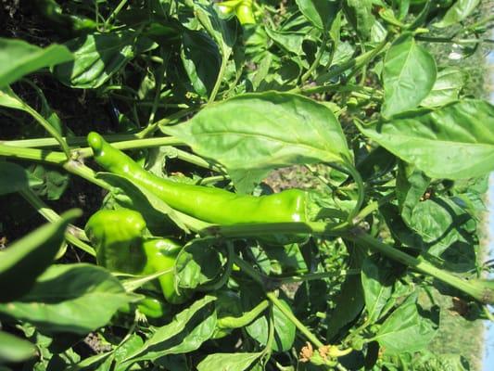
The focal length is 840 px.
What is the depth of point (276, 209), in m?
0.563
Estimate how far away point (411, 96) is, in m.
0.470
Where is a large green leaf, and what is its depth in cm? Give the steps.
Pixel: (264, 134)
Endpoints: (168, 133), (342, 134)
Size in pixels = √((342 − 168)² + (134 − 133)²) = 174 px
Real size ≈ 9.3 cm
Distance = focal length × real size / size in pixels = 840 × 9.3 / 174 = 44.9 cm
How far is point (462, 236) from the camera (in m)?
0.570
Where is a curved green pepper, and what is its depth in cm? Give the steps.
Pixel: (204, 196)
Endpoints: (95, 159), (306, 220)
Size in pixels = √((306 − 95)² + (220 − 159)²) = 220 px
Real size ≈ 15.3 cm
Distance = focal length × real size / size in pixels = 840 × 15.3 / 220 = 58.4 cm
